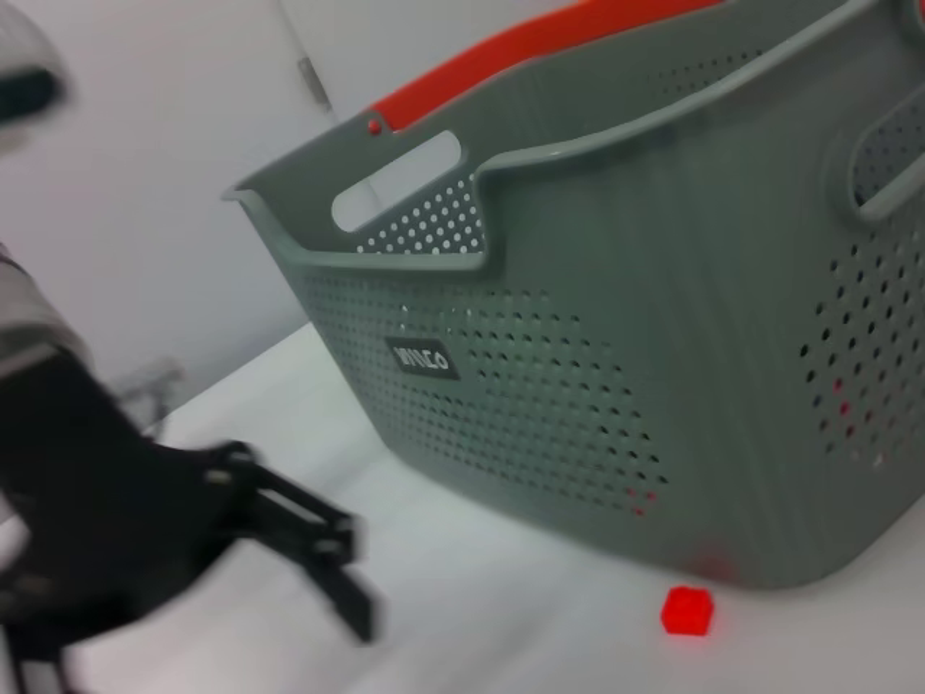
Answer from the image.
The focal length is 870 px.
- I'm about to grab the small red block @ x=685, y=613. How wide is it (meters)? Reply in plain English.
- The small red block @ x=685, y=613 is roughly 0.018 meters across.
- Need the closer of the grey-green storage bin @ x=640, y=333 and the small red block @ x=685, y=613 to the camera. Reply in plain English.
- Depth-wise, of the grey-green storage bin @ x=640, y=333 and the small red block @ x=685, y=613, the nearer is the grey-green storage bin.
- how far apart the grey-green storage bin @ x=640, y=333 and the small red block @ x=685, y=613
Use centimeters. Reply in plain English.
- Measured in 3D, the distance from the grey-green storage bin @ x=640, y=333 to the small red block @ x=685, y=613 is 12.1 centimeters.
